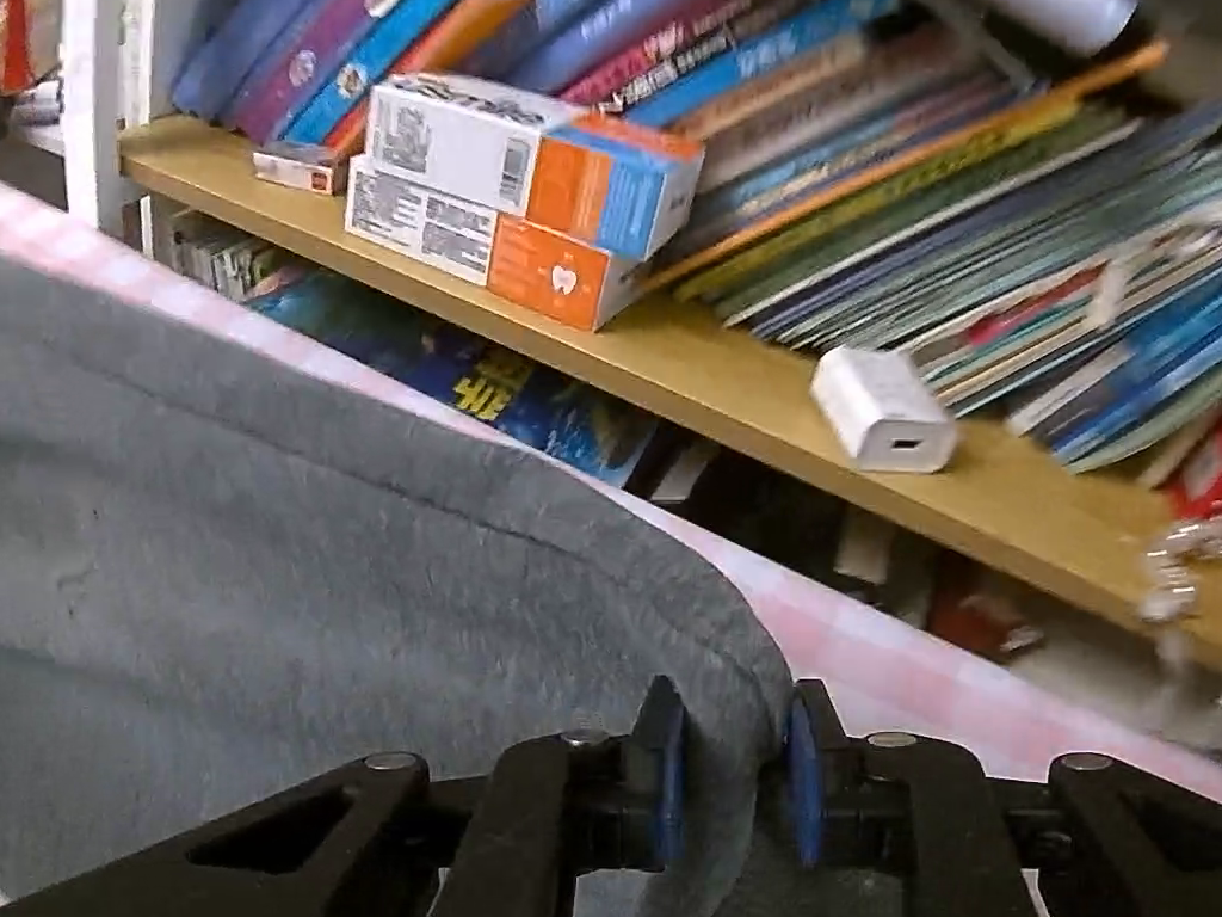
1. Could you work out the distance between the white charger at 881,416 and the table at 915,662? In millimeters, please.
93
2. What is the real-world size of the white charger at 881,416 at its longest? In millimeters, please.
62
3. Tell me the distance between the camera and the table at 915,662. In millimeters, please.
327
